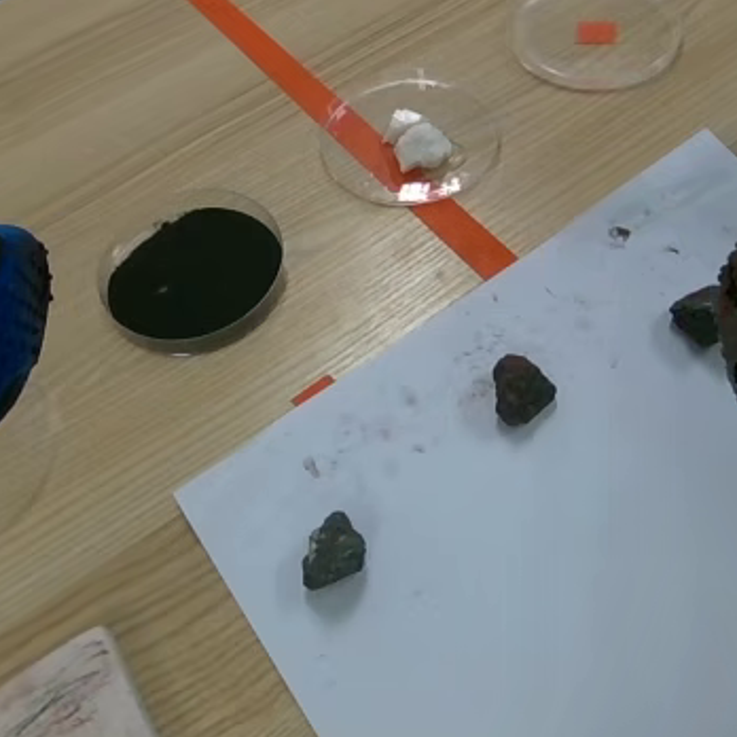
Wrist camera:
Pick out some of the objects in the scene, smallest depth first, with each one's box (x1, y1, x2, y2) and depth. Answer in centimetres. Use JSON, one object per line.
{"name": "dark rock", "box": [303, 510, 366, 591], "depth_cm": 29.1}
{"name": "dark rock", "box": [493, 354, 557, 426], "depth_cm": 32.1}
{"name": "dark rock", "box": [669, 286, 720, 349], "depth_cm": 33.3}
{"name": "black powder", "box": [108, 208, 282, 339], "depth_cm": 39.3}
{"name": "white chunk", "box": [394, 121, 453, 174], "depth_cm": 41.2}
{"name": "petri dish", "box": [320, 70, 500, 208], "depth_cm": 43.0}

